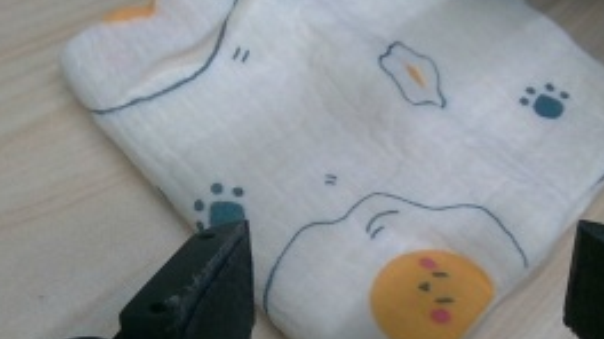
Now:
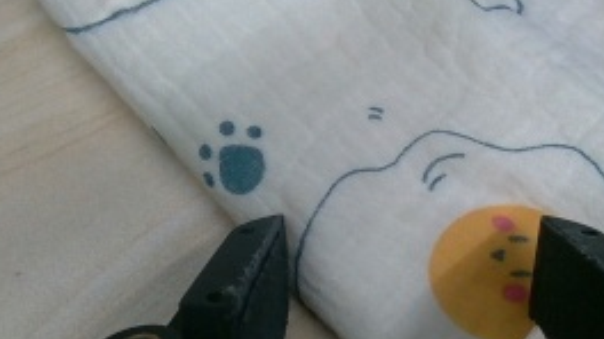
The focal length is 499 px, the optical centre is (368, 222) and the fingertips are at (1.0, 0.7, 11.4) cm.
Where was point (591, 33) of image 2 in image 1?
[497, 123]
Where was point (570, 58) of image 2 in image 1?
[480, 141]
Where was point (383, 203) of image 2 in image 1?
[335, 248]
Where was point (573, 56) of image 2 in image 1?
[482, 139]
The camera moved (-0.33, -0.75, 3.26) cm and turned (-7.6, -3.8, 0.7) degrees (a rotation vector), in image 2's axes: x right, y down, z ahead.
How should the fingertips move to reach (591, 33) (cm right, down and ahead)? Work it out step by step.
Match in image 1: (497, 123)
Lens distortion: small
Without the rotation = (497, 123) rotated by (7.6, 3.8, -0.7) degrees = (537, 47)
Shift in x = 537 − 591 = -54 px
Pixels from centre = 537 − 368 = 169 px
Depth = (focal length × move right − pixels from centre × move ahead) / shift = (499 × (-0.33) − 169 × 3.26) / (-54) = (-164.67 − 550.94) / (-54) = -715.61 / (-54) = 13.3 cm
Right of the camera = (x − centre x) × depth / focal length = (591 − 368) × 13.3 / 499 = 5.9 cm
Down from the camera = (y − centre y) × depth / focal length = (33 − 222) × 13.3 / 499 = -5.0 cm
From the fingertips = (right, down, depth) − fingertips = (5.9, -5.0, 13.3) − (1.0, 0.7, 11.4) = (4.9, -5.7, 1.9) cm
If I closed now, would that point be between the fingertips? no
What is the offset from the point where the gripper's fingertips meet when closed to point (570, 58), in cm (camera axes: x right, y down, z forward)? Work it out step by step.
Match in image 1: (480, 141)
Lens distortion: small
Without the rotation = (480, 141) rotated by (7.6, 3.8, -0.7) degrees = (518, 67)
Shift in x = 518 − 570 = -52 px
Pixels from centre = 518 − 368 = 150 px
Depth = (focal length × move right − pixels from centre × move ahead) / shift = (499 × (-0.33) − 150 × 3.26) / (-52) = (-164.67 − 489) / (-52) = -653.67 / (-52) = 12.6 cm
Right of the camera = (x − centre x) × depth / focal length = (570 − 368) × 12.6 / 499 = 5.1 cm
Down from the camera = (y − centre y) × depth / focal length = (58 − 222) × 12.6 / 499 = -4.1 cm
From the fingertips = (right, down, depth) − fingertips = (5.1, -4.1, 12.6) − (1.0, 0.7, 11.4) = (4.1, -4.8, 1.2) cm
If I closed now, would that point be between the fingertips? no
